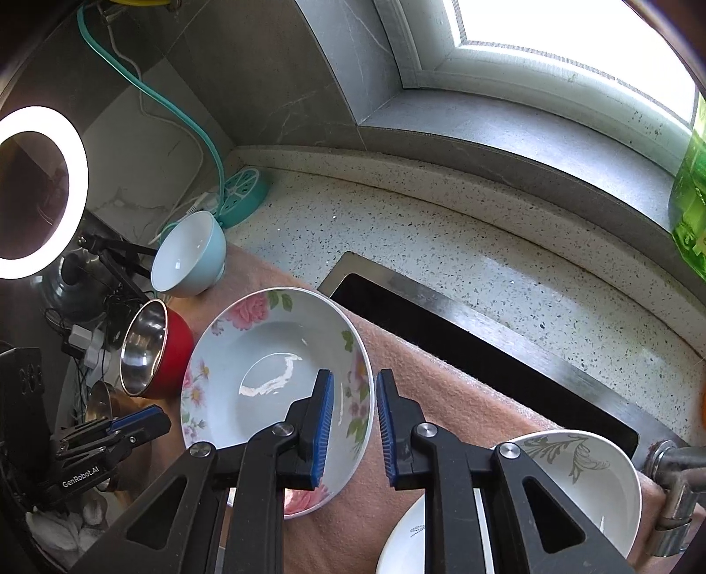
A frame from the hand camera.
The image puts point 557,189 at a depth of 6 inches.
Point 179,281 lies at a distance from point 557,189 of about 14 inches.
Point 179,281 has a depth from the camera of 9 inches.
